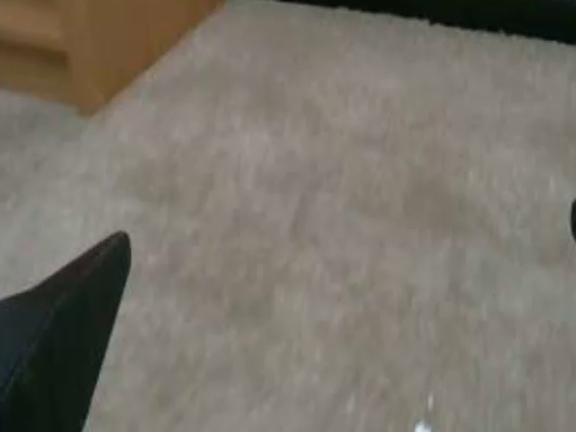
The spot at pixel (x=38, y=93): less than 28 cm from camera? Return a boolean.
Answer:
false
